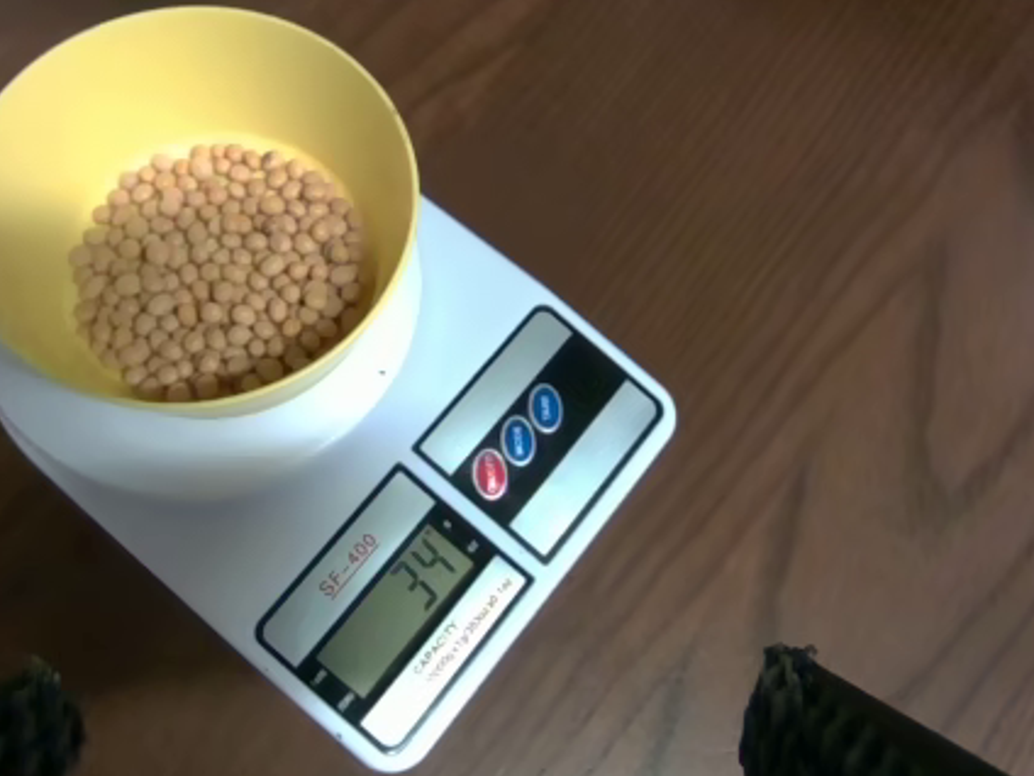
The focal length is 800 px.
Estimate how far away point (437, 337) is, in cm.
26.0
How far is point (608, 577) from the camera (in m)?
0.262
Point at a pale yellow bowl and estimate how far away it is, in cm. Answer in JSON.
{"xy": [181, 76], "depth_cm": 23.5}
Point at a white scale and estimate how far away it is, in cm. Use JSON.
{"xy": [371, 572], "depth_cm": 23.9}
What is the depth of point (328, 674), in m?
0.231
